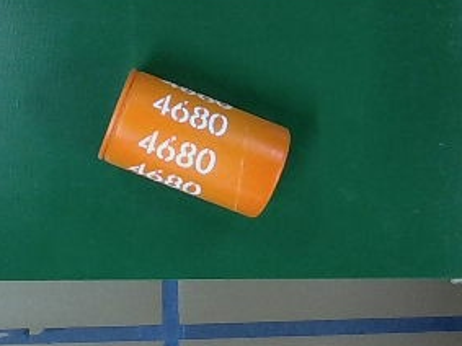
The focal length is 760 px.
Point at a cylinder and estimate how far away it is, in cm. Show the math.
Position in the image: (208, 149)
Edges: (115, 112), (277, 177)
Apparent size = sqrt((277 - 115)**2 + (177 - 112)**2) = 175 px
Actual size ~ 8.1 cm
Depth = focal length * actual size / apparent size = 760 * 8.1 / 175 = 35.2 cm
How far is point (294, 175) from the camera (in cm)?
38.0
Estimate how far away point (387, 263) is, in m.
0.386
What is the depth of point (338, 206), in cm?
38.2
